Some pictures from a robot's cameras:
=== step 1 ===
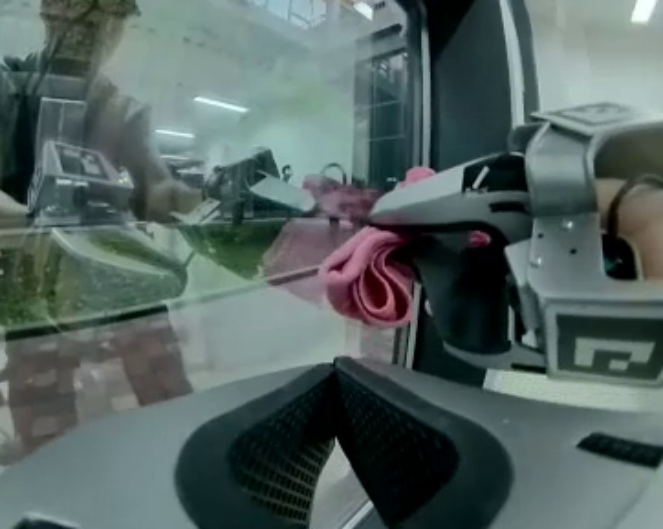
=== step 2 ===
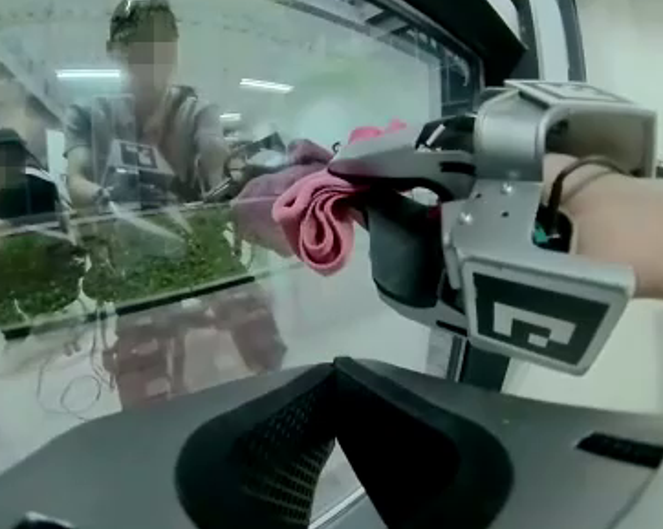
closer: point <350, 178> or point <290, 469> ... Point <290, 469>.
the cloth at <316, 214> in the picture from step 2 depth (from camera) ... 6.9 in.
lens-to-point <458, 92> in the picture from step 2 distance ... 13.6 in.
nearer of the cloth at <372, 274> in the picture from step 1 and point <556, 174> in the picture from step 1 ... Point <556, 174> in the picture from step 1.
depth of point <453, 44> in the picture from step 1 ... 9.6 in.
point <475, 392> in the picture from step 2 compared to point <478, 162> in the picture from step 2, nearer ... Point <475, 392> in the picture from step 2.
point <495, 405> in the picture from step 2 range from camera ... 2.6 in.
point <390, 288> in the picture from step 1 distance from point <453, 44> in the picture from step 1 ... 11.7 in.
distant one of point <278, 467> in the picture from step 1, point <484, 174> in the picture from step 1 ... Point <484, 174> in the picture from step 1.
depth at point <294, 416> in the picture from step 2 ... 3.2 in.
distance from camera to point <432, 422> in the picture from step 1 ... 2.6 in.
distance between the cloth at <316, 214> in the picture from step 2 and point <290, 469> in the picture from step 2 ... 5.4 in.
